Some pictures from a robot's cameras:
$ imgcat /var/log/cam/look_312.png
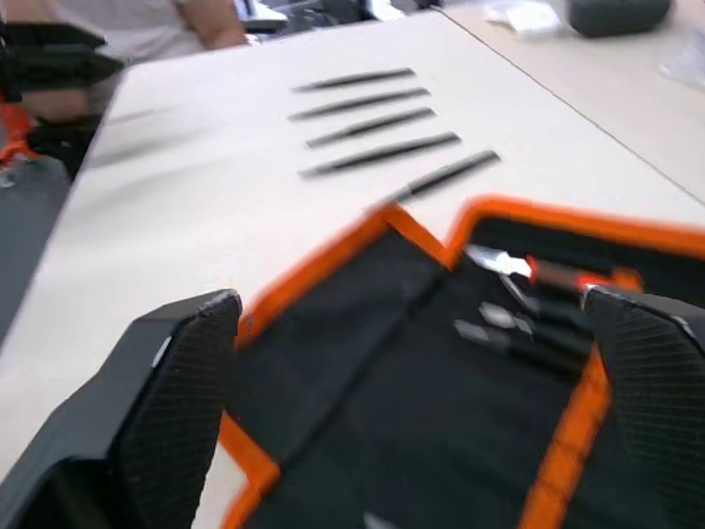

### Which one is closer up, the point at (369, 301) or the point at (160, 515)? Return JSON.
{"estimate": "point at (160, 515)"}

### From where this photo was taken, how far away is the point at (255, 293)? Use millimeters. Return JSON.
{"estimate_mm": 287}

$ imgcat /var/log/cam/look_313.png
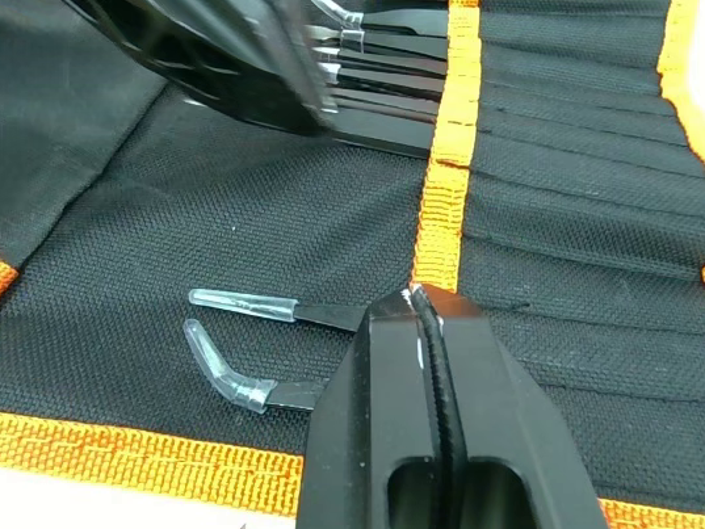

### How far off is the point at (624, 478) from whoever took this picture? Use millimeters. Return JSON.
{"estimate_mm": 89}

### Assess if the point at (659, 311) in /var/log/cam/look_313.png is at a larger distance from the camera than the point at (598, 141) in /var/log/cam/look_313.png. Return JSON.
{"estimate": false}

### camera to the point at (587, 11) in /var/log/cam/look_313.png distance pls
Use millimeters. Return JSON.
{"estimate_mm": 171}

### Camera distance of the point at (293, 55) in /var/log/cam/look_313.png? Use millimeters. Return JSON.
{"estimate_mm": 121}

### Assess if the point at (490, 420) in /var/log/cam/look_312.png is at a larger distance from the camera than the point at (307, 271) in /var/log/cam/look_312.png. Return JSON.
{"estimate": false}

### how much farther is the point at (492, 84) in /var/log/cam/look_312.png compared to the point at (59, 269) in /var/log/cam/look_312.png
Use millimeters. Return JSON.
{"estimate_mm": 133}

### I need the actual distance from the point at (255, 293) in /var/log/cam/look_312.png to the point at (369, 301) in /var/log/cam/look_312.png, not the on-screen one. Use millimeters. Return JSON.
{"estimate_mm": 73}

